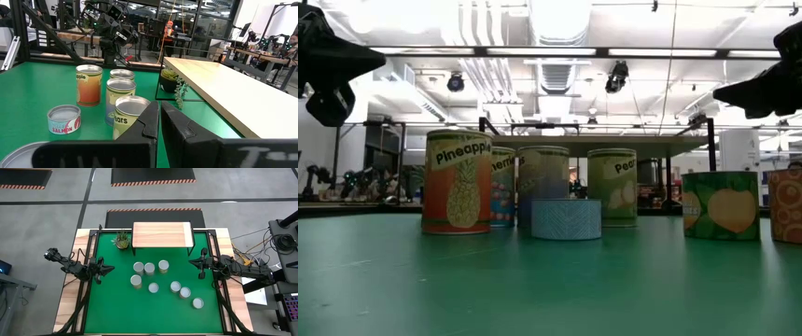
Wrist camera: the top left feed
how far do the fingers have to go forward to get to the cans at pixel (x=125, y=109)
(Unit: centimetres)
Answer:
13.7 cm
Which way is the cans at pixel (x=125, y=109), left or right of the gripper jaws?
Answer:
left
